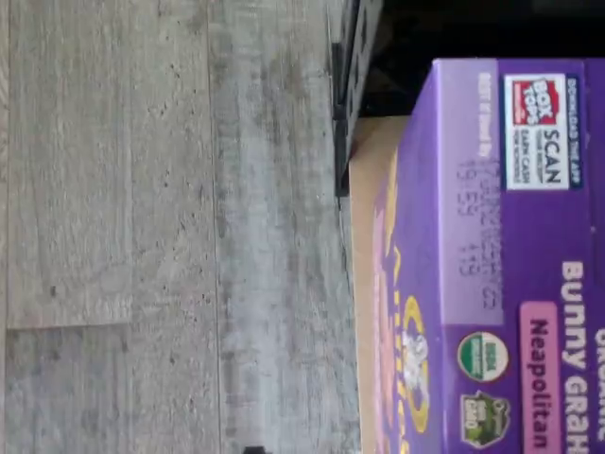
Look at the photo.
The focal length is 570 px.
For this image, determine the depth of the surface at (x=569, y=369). ~11.4 centimetres
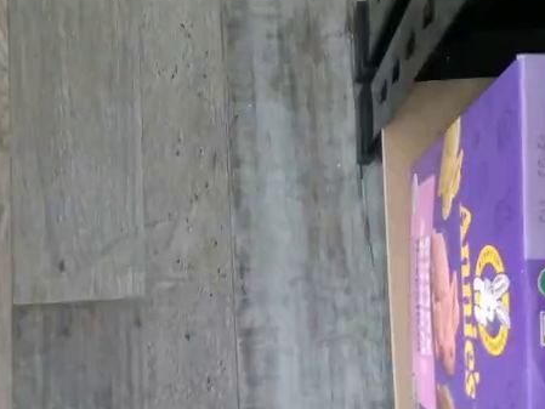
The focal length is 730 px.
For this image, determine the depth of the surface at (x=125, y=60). ~48.8 centimetres
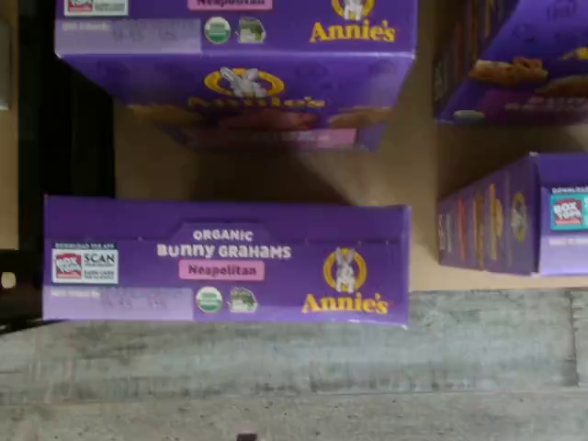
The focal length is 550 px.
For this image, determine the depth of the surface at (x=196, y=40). ~20.8 centimetres
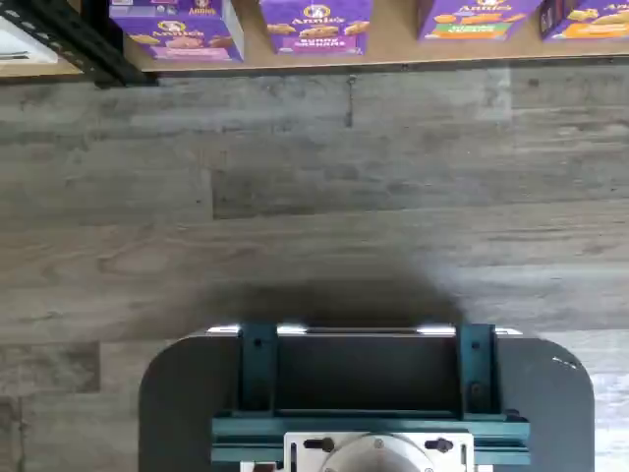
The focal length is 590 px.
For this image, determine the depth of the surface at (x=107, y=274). ~99.6 centimetres
